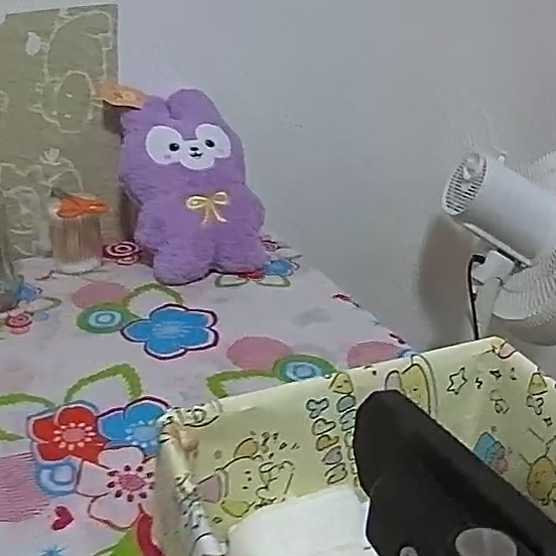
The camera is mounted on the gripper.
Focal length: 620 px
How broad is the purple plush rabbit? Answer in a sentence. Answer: The breadth of the purple plush rabbit is about 0.117 meters.
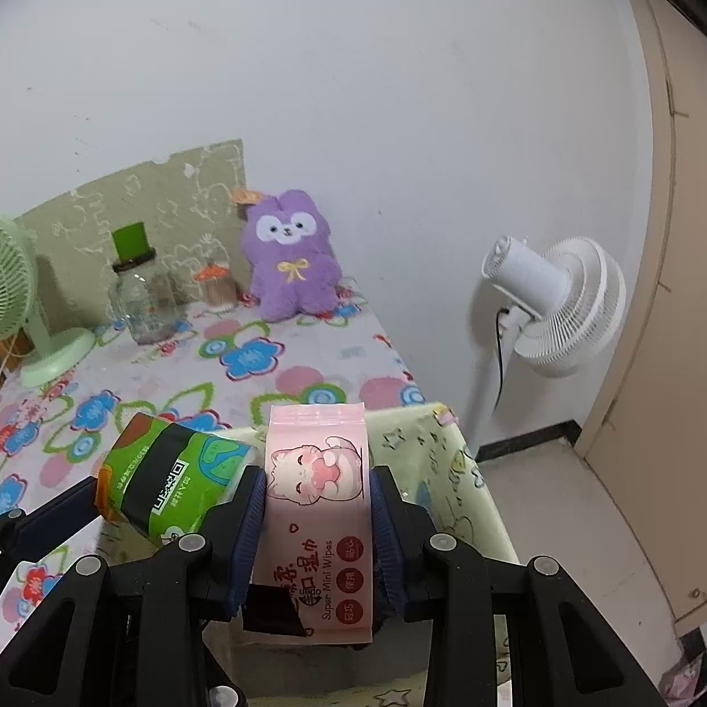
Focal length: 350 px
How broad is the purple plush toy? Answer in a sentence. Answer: The breadth of the purple plush toy is about 0.123 meters.
